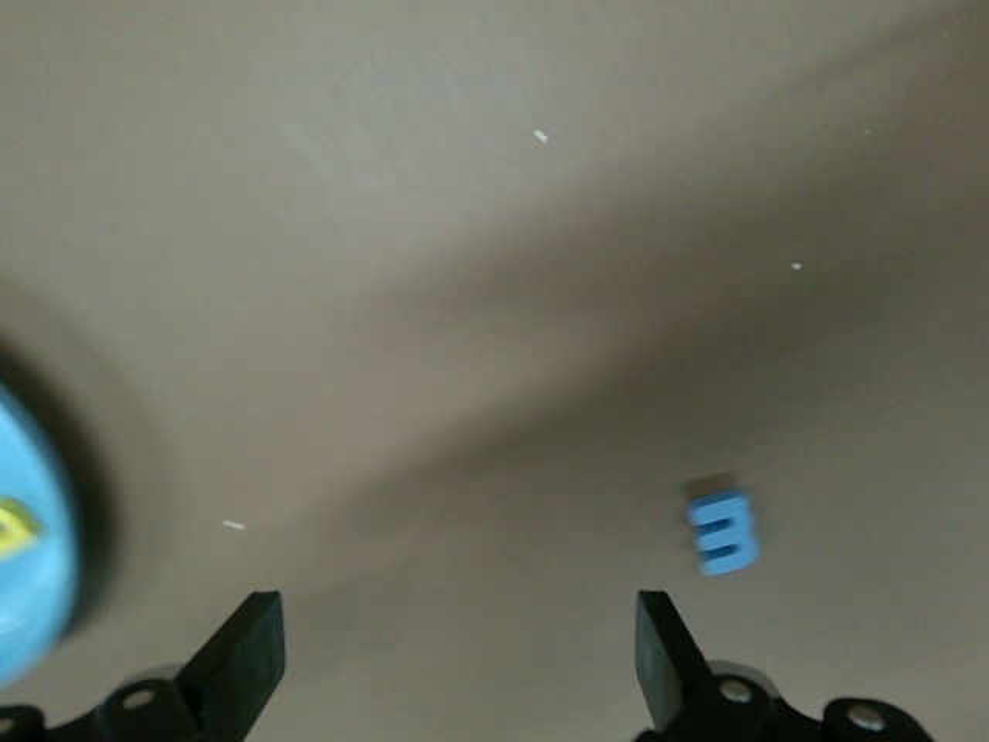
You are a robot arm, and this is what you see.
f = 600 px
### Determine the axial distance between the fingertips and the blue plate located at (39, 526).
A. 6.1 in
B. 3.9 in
B.

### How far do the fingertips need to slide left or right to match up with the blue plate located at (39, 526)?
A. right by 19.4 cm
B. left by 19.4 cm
B.

